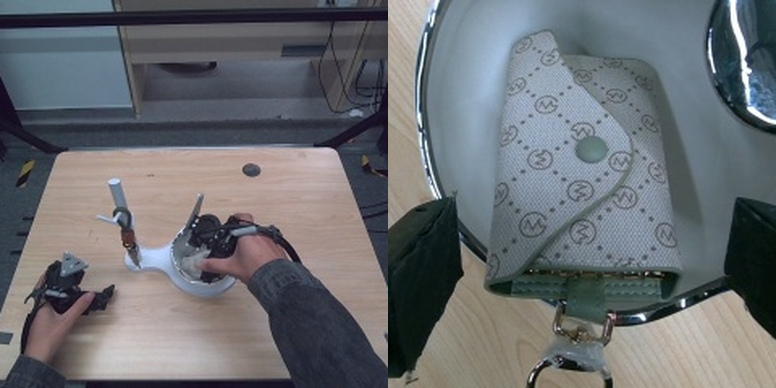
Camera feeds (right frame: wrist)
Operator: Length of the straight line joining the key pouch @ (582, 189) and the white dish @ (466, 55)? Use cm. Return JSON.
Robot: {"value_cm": 6.8}
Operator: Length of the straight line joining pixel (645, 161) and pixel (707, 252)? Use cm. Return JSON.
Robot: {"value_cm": 3.9}
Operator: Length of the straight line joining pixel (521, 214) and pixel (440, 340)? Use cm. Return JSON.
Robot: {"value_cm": 12.9}
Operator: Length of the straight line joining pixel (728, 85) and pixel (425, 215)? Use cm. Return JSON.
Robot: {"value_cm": 8.0}
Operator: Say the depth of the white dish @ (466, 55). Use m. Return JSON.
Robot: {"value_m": 0.129}
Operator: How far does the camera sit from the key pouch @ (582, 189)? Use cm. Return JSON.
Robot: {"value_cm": 11.4}
